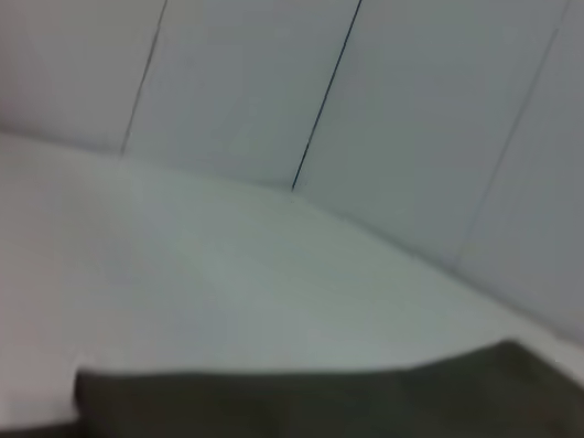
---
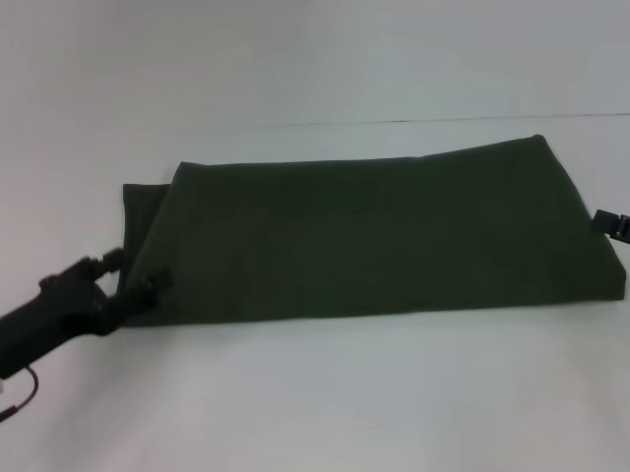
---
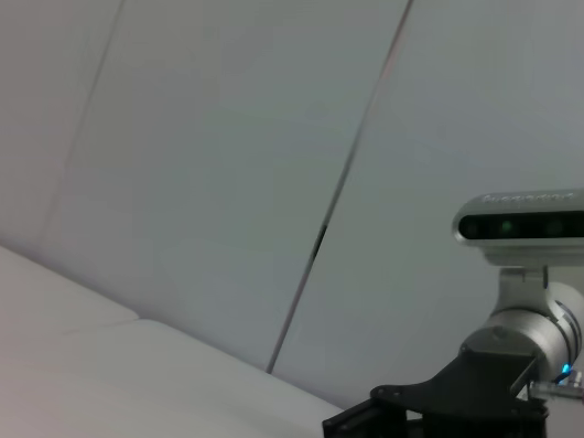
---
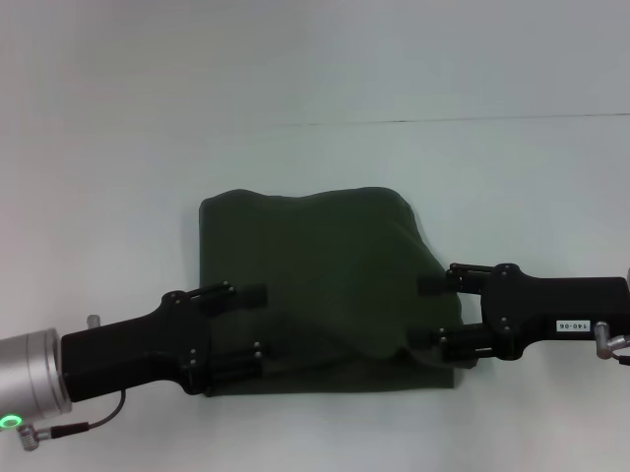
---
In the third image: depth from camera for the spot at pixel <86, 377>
Around 24.5 inches.
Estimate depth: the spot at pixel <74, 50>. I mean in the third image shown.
It's 37.8 inches away.
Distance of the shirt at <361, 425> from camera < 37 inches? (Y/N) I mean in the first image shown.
Y
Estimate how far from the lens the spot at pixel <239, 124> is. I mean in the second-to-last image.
Depth: 35.1 inches.
